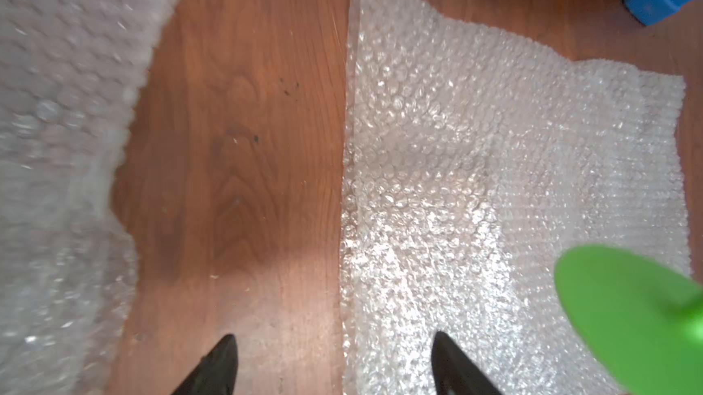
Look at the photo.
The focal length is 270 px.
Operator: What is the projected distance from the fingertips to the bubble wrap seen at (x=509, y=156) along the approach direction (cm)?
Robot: That'd be 14.1 cm.
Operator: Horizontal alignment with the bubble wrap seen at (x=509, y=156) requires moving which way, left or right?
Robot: Should be right.
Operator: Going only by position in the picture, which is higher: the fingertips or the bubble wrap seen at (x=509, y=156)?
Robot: The bubble wrap seen at (x=509, y=156) is higher in the picture.
